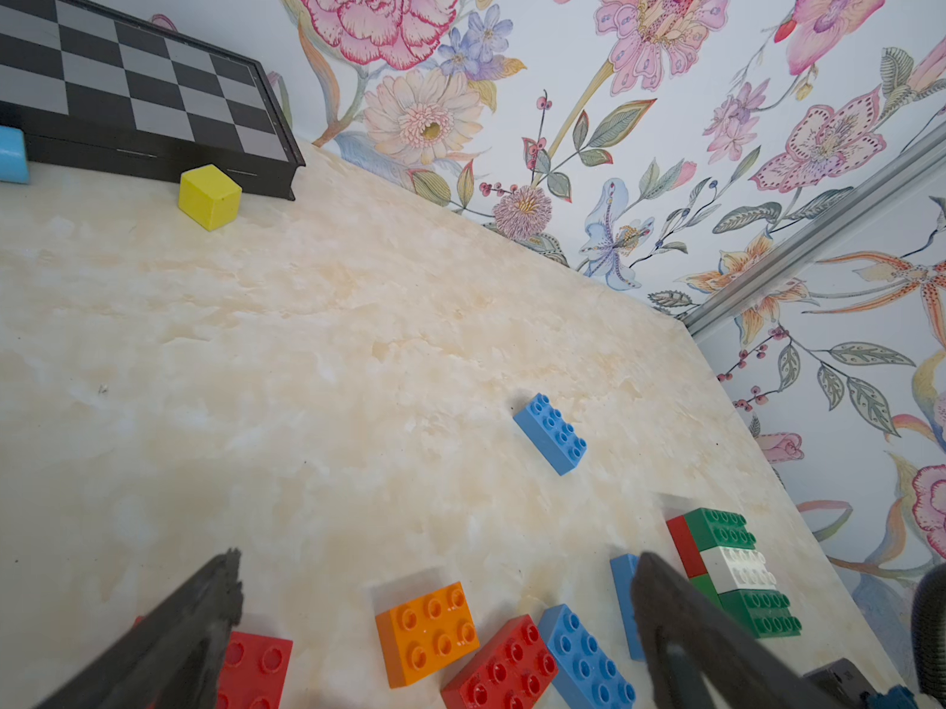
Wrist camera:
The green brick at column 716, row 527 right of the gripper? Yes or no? yes
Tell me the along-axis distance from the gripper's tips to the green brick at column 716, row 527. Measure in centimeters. 19.1
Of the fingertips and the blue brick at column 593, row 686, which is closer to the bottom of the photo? the blue brick at column 593, row 686
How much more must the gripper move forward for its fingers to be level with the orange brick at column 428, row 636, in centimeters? 6.0
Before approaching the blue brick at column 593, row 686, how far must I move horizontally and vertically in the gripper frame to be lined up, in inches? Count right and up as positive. +3.6, -7.3
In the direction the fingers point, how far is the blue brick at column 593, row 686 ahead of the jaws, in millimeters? 66
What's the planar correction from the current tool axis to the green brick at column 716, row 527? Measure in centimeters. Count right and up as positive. +24.9, -20.6
